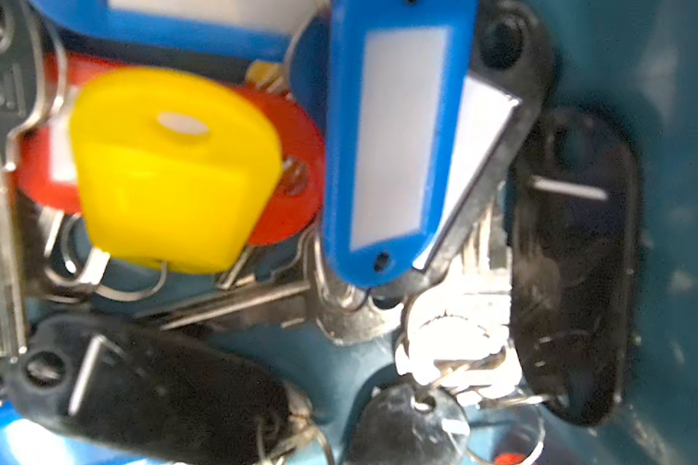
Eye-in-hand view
If the photo were a map with north at the top, would the yellow-tagged key near (172, 142) be north of the black-tagged key near (122, 385)?
yes
Want the black-tagged key near (122, 385) farther from the image centre? Push it from which side, right or left?
right
After flipping this image so left swaps with right, is the black-tagged key near (122, 385) on the right or left?
right
